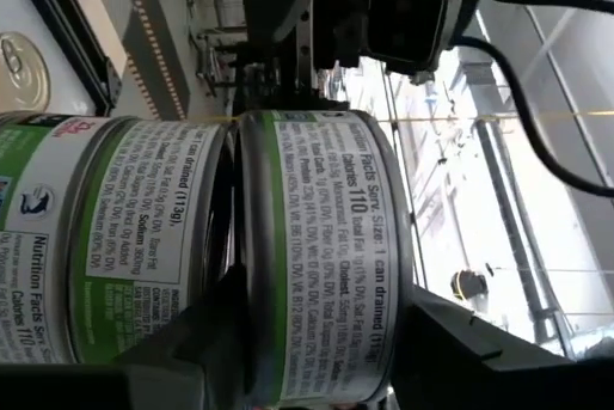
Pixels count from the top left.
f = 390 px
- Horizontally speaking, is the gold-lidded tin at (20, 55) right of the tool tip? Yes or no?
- no
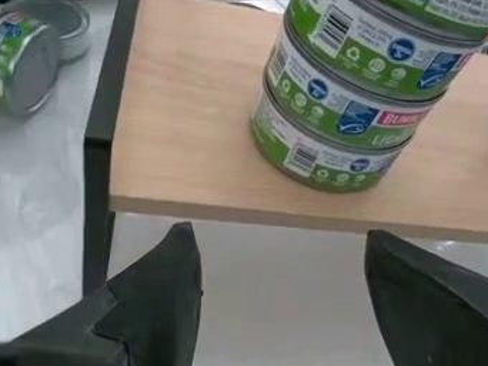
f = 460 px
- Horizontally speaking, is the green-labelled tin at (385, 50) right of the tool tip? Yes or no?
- yes
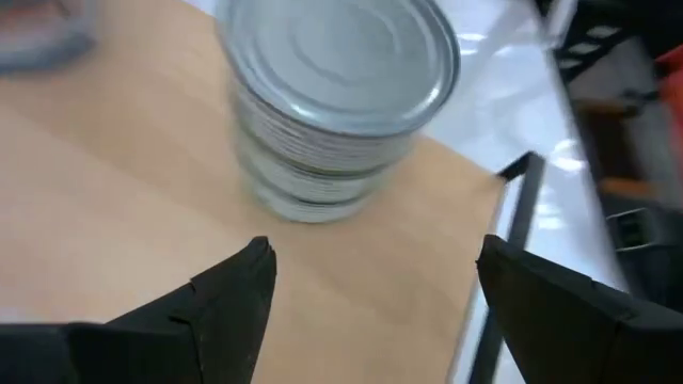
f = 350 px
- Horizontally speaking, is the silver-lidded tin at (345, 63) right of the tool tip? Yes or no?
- no
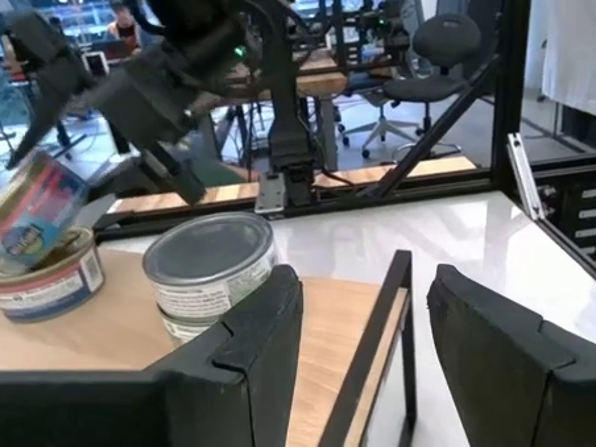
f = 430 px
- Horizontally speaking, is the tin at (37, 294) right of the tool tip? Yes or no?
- no
